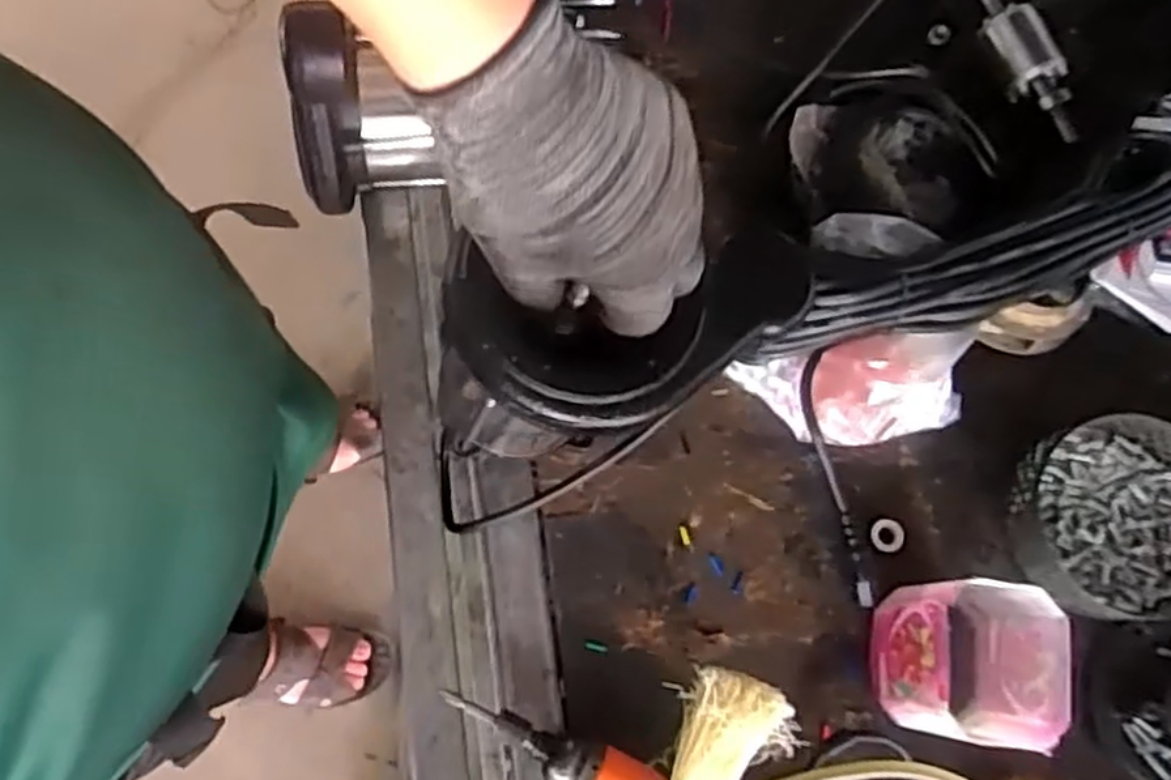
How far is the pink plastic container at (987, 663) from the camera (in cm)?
57.3
